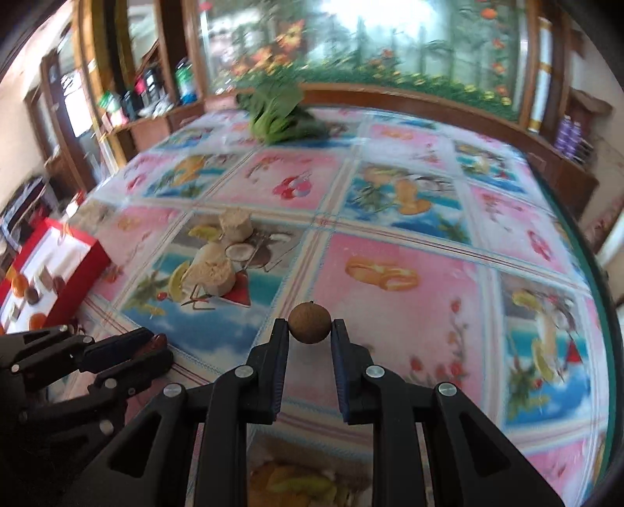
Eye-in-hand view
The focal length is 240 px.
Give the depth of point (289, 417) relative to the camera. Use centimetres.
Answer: Depth: 10.5 cm.
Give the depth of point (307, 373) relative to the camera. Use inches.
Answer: Estimated at 4.7 in.
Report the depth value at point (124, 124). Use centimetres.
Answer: Somewhere near 109.1 cm.
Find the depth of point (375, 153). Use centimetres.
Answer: Looks like 29.2 cm.
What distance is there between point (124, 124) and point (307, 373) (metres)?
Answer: I get 1.923 m.
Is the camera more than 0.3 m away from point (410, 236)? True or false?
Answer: false
